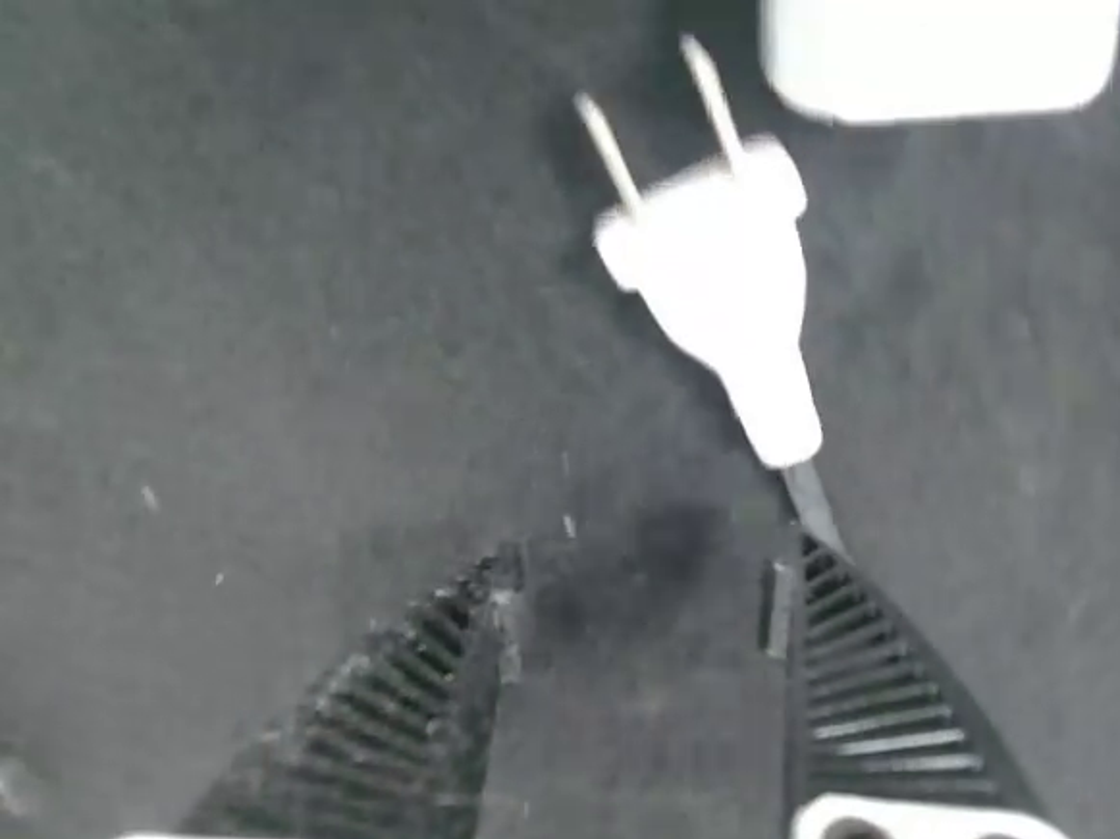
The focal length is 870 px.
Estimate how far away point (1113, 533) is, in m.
0.14
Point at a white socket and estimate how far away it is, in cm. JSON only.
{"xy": [941, 54], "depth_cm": 9.3}
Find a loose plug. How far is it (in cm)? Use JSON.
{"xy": [723, 288], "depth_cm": 10.7}
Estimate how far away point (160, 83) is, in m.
0.10
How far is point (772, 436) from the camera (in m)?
0.12
